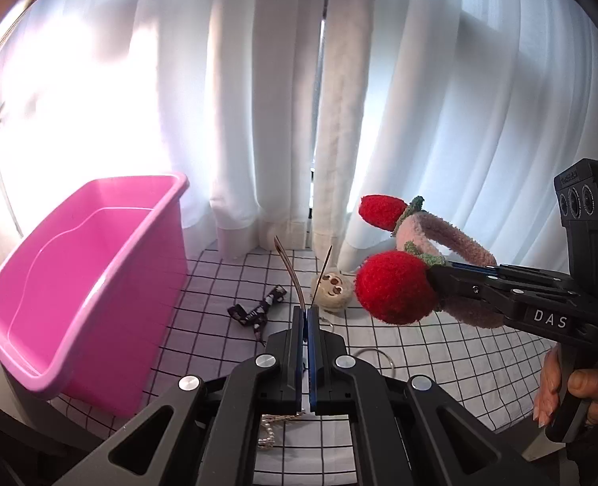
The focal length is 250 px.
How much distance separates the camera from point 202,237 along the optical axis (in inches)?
18.56

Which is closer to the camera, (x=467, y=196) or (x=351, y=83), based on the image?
(x=351, y=83)

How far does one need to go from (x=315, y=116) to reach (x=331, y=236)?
8.28 inches

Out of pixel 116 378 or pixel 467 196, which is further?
pixel 467 196

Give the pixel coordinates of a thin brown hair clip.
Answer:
(291, 274)

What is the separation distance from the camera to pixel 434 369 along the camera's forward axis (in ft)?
1.030

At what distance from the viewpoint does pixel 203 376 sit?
0.283 meters

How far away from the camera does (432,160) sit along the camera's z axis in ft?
1.331

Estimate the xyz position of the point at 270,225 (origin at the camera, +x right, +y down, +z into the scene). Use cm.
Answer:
(-5.5, -3.4, 46.7)

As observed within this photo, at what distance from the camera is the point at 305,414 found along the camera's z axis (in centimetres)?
25.8

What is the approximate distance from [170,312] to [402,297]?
360 mm

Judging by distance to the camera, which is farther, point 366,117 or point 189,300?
point 189,300

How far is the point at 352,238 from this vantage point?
42.3 cm

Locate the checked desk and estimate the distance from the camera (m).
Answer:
(444, 355), 0.333 m

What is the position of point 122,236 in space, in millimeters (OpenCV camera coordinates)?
(-354, -16, 397)

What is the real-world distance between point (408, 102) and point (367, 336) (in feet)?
1.185

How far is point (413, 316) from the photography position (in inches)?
5.54

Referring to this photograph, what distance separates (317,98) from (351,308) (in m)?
0.347

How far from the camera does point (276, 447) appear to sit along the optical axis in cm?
21.9
